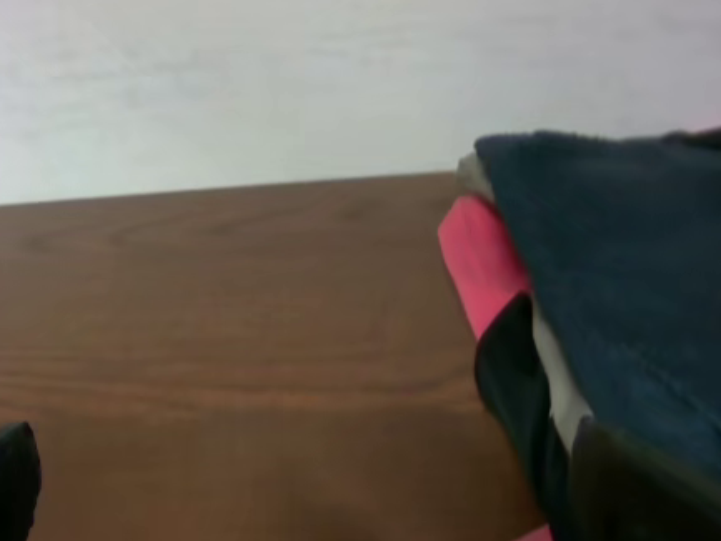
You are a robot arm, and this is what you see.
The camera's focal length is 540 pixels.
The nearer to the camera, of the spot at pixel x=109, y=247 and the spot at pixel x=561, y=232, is the spot at pixel x=561, y=232.
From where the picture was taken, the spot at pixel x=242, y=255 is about 48 cm away.
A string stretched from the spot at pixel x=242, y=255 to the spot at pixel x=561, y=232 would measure 26 cm.
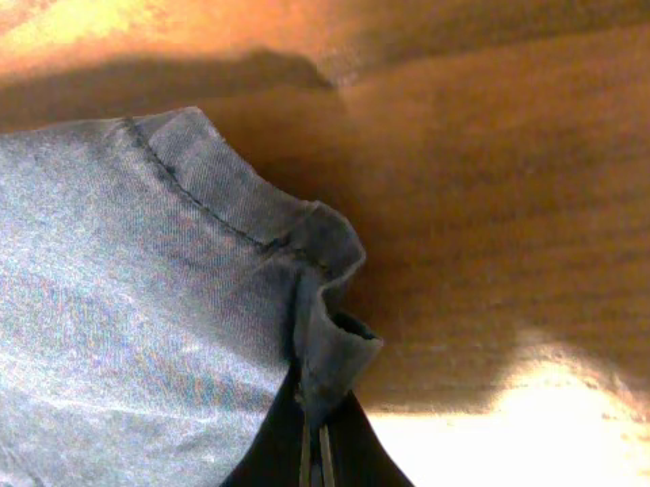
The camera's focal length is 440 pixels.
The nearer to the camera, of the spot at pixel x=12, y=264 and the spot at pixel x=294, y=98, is the spot at pixel x=294, y=98.
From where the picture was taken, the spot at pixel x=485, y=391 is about 8 cm away.
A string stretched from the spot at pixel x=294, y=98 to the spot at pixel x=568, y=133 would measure 4 cm.
